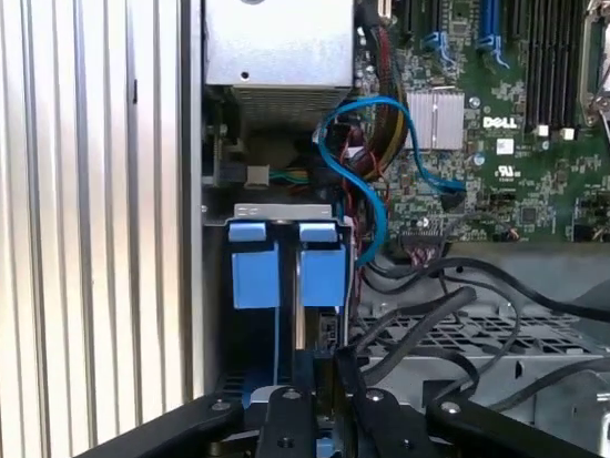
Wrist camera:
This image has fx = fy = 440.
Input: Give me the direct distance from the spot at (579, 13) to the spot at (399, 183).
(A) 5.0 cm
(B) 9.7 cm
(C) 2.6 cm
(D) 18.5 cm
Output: (D) 18.5 cm
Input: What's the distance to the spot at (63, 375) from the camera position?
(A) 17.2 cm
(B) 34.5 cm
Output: (B) 34.5 cm
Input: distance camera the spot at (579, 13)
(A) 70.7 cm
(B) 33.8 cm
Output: (B) 33.8 cm
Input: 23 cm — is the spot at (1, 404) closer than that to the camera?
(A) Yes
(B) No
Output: (B) No
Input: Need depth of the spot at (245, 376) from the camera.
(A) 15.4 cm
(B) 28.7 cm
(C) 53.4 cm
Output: (B) 28.7 cm
